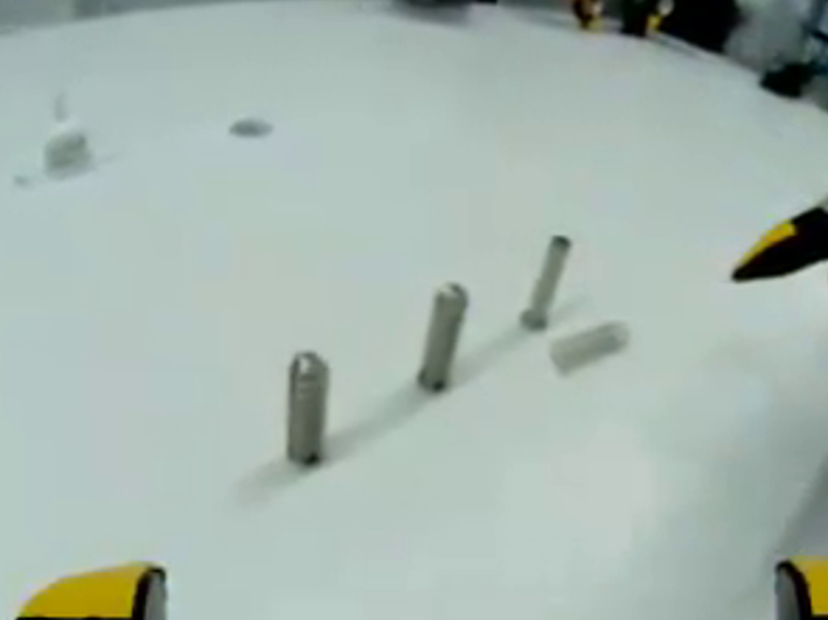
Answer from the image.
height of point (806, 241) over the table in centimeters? 9.8 cm
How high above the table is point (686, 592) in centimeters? 0.0 cm
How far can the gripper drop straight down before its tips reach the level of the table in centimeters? 9.5 cm
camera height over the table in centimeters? 20.7 cm
